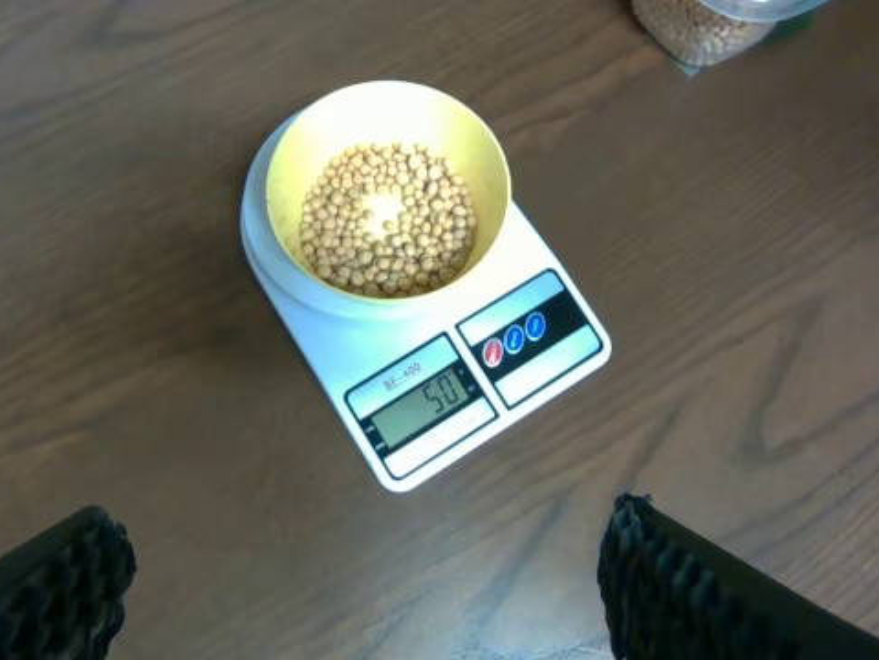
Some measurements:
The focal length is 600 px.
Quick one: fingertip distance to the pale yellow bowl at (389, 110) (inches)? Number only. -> 10.5
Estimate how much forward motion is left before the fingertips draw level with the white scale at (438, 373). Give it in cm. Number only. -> 21.3
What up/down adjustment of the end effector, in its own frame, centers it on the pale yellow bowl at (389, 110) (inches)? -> up 1.5
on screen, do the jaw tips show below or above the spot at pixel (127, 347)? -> below
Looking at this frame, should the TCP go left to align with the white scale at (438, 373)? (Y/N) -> N
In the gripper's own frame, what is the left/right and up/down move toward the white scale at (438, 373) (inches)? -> right 1.6, down 3.6
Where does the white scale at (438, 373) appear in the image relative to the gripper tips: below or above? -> above
